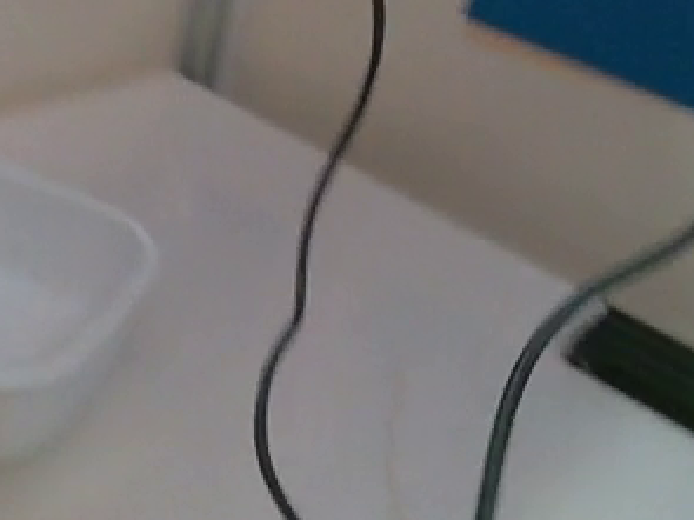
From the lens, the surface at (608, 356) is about 0.588 m away.
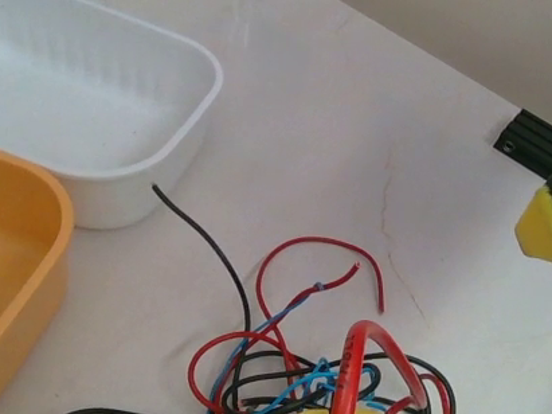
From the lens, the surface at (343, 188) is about 0.424 m away.
